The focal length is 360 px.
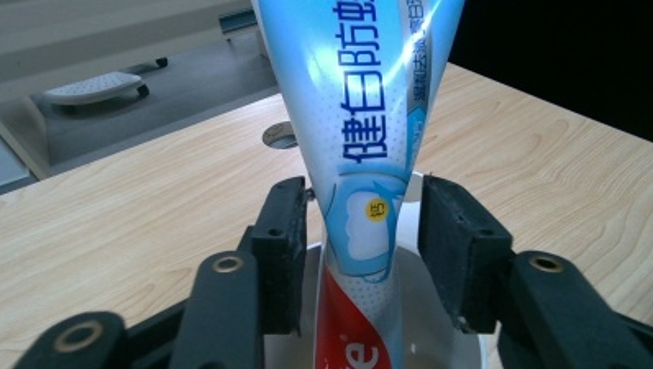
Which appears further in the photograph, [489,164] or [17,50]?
[17,50]

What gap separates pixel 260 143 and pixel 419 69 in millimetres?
289

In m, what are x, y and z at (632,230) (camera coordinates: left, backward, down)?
(-0.209, -0.241, 0.031)

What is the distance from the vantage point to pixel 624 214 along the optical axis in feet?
0.826

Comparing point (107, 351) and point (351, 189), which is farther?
point (351, 189)

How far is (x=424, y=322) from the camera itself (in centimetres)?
13.5

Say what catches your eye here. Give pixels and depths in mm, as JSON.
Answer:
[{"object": "toothpaste tube", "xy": [365, 112], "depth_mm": 78}]

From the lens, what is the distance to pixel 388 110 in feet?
0.258

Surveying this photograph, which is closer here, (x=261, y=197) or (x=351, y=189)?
(x=351, y=189)

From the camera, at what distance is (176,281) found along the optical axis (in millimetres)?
242

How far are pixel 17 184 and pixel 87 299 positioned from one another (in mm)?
1421

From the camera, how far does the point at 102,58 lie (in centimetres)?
121.4

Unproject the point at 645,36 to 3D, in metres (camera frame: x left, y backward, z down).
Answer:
(-0.459, -0.510, -0.213)

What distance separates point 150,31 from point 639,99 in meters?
1.361

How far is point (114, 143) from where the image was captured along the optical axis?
4.958 feet

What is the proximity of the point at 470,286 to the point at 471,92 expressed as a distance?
0.365m

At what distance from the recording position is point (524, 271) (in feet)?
0.213

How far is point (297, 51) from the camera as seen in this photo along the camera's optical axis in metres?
0.079
